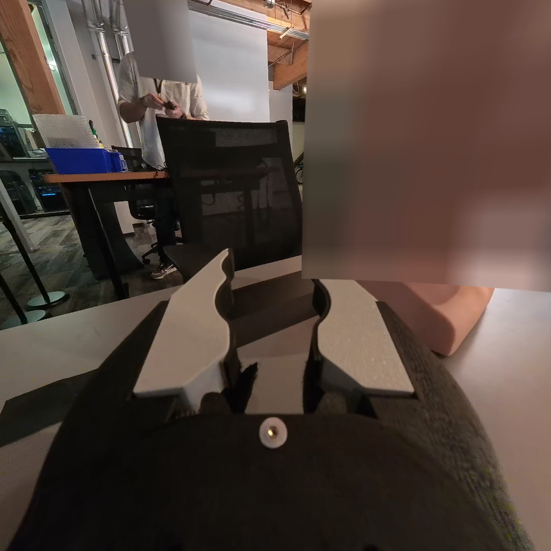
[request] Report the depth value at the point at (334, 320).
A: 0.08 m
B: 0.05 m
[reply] A
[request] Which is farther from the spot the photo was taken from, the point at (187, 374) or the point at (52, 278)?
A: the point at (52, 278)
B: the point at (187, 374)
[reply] A
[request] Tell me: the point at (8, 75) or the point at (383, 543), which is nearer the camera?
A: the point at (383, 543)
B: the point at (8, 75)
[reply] A
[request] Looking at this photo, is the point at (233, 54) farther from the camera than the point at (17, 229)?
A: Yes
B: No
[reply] A
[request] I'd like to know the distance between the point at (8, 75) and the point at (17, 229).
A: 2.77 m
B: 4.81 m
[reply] A
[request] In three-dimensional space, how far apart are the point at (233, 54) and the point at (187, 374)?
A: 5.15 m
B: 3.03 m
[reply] A
